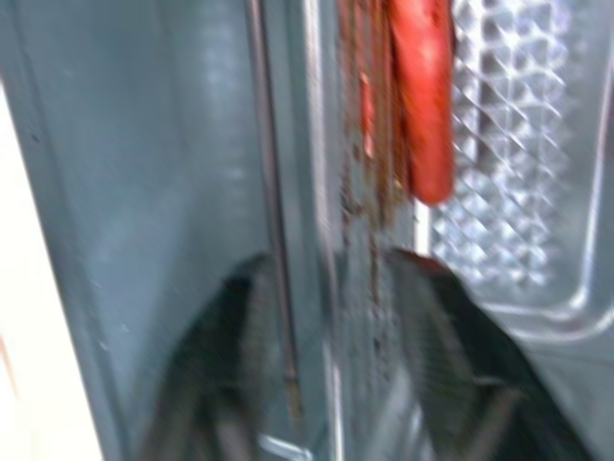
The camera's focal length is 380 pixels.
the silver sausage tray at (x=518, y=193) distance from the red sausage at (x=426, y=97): 11.8 centimetres
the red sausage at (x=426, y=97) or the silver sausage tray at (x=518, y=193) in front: The red sausage
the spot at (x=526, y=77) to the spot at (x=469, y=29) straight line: 4.1 centimetres
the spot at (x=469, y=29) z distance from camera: 21.2 centimetres
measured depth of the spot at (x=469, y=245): 24.5 centimetres
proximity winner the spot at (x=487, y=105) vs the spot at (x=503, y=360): The spot at (x=503, y=360)
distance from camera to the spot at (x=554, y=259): 22.6 centimetres
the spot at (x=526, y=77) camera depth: 20.8 centimetres
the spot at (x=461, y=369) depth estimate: 6.2 centimetres
